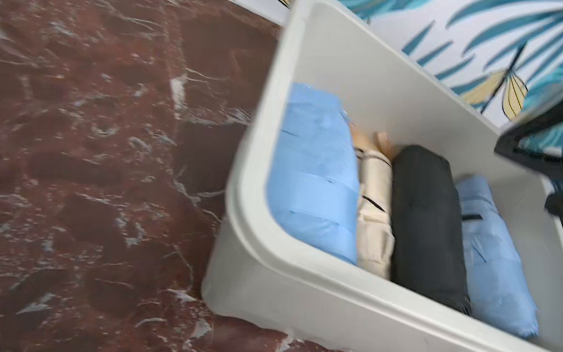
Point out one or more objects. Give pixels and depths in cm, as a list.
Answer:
- black umbrella (425, 220): 25.9 cm

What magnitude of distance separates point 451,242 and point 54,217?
272 mm

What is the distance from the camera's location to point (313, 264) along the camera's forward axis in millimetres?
157

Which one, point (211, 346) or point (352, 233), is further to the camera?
point (211, 346)

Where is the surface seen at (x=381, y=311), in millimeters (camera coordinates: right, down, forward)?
(49, 62, 170)

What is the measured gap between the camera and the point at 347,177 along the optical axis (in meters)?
0.245

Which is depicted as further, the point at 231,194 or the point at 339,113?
the point at 339,113

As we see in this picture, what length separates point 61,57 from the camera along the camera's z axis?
332 millimetres

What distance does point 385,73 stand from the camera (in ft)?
1.018

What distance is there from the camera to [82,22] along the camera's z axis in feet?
1.180

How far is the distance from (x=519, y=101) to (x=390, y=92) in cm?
54.0

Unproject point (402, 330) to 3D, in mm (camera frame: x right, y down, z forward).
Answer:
(74, 88, 209)

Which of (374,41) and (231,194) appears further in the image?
(374,41)

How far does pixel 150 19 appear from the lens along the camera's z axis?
39.9 cm

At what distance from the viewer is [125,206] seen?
11.46 inches

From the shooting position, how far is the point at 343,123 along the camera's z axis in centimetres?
28.5

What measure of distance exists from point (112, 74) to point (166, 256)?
157 millimetres

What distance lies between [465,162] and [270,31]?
288 millimetres
